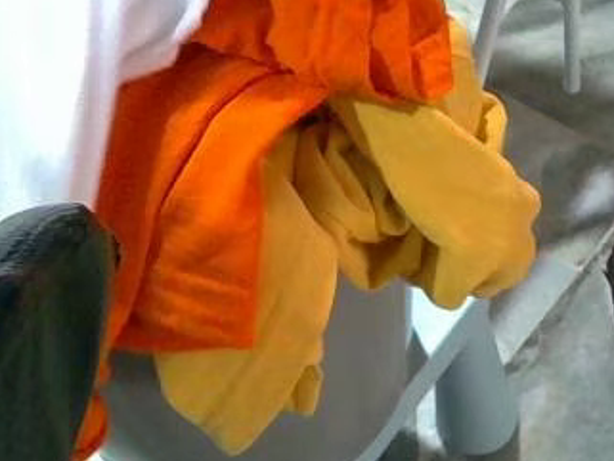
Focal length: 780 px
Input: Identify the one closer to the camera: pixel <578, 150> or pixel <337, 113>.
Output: Pixel <337, 113> is in front.
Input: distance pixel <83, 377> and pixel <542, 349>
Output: Just about 85.9 centimetres.
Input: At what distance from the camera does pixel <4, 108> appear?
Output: The depth is 23.6 centimetres.
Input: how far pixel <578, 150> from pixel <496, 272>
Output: About 84.8 centimetres apart.
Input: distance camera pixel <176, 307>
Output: Around 25.6 centimetres.
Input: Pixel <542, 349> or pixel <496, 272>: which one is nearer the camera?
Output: Pretty sure it's pixel <496, 272>.
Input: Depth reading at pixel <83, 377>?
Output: It's roughly 9.1 centimetres from the lens.
